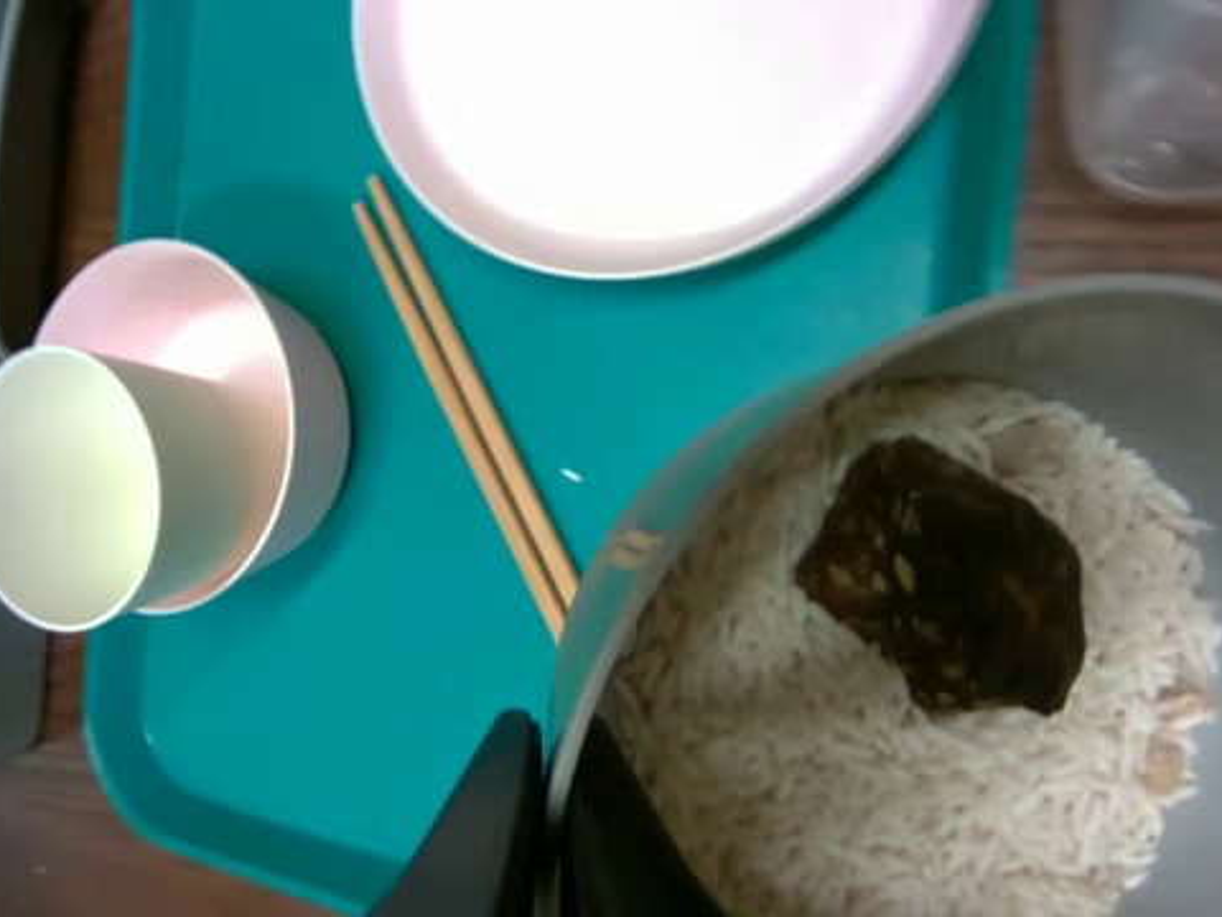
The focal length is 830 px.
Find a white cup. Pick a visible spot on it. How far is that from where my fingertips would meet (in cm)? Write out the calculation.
Where the fingertips would meet: at (545, 759), depth ≈ 9.5 cm
White cup: at (100, 482), depth ≈ 24.2 cm
Ahead = object depth − fingertip depth = 24.2 − 9.5 = 14.7 cm
Right of the fingertips ≈ -13.1 cm
Down from the fingertips ≈ -2.7 cm
Straight-line distance = √(ahead² + right² + down²) = √(14.7² + (-13.1)² + (-2.7)²) = 19.9 cm
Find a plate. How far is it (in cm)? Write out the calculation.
Position in the image: (619, 136)
Edge pixels: (380, 138), (902, 138)
Size in pixels = 902 − 380 = 522 px
Real size ≈ 15.8 cm
Depth = focal length × real size / size in pixels = 830 × 15.8 / 522 = 25.1 cm
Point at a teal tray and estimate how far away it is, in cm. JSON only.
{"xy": [291, 709], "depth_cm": 30.5}
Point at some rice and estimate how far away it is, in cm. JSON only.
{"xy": [851, 806], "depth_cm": 12.0}
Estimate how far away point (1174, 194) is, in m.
0.21
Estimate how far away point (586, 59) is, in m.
0.26
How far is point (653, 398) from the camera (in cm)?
25.6
